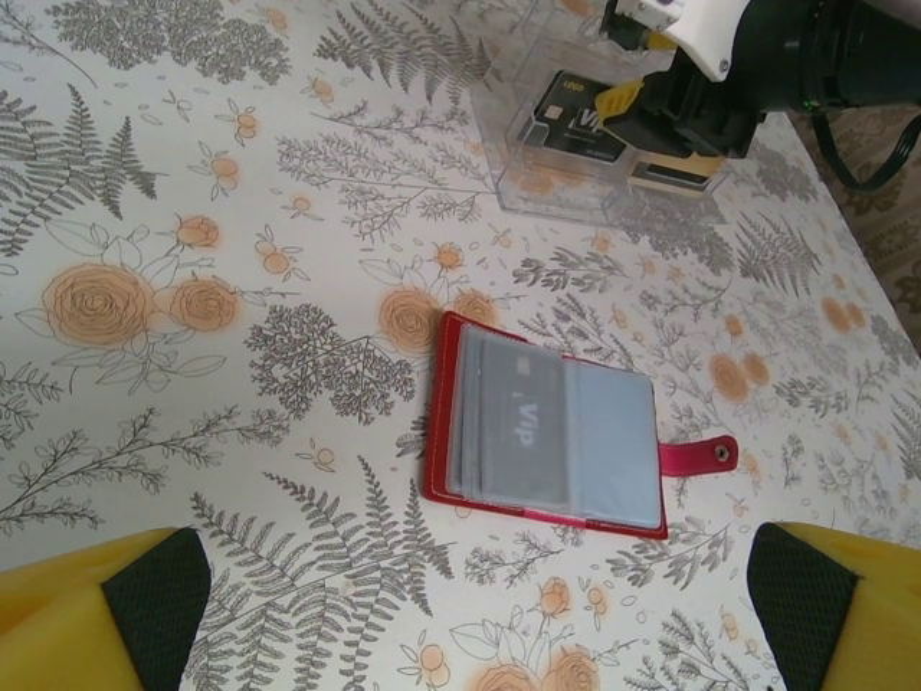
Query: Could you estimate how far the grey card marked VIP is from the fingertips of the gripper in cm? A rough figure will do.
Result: 22
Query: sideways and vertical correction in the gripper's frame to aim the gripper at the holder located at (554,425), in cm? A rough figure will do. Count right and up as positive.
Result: (5, -11)
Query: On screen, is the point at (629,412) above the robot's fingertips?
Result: yes
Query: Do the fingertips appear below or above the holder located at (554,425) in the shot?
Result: below
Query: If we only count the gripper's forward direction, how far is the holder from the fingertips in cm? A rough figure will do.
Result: 20
